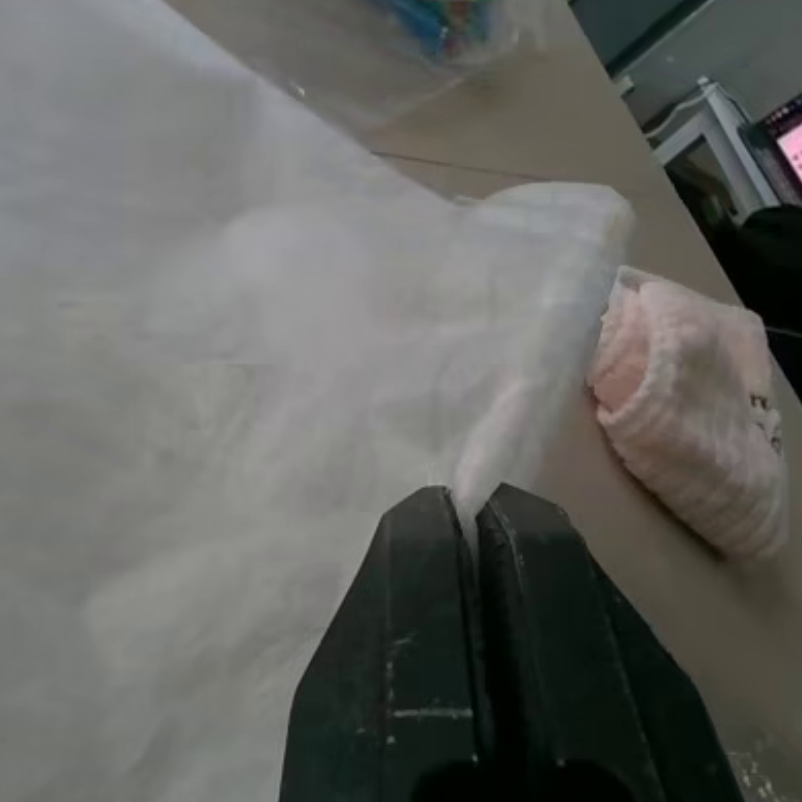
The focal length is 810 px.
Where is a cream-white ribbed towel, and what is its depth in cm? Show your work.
Location: (681, 369)
Opposite edges: (670, 283), (699, 532)
Size in pixels = sqrt((699 - 670)^2 + (532 - 283)^2) = 251 px
Real size ≈ 12.1 cm
Depth = focal length * real size / size in pixels = 810 * 12.1 / 251 = 39.0 cm
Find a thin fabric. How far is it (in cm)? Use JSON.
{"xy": [101, 348], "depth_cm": 14.0}
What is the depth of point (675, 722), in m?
0.061
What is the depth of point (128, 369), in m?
0.139
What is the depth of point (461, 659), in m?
0.064
